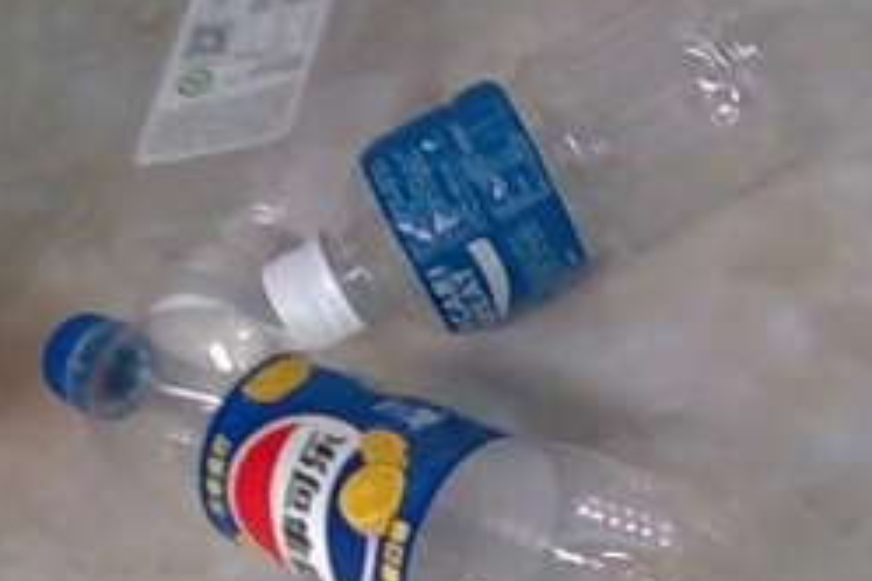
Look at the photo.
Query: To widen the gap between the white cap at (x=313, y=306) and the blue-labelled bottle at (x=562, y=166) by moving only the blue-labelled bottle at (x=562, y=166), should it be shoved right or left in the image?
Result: right
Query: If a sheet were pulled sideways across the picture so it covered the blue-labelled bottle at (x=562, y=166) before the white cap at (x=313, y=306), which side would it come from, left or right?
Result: right
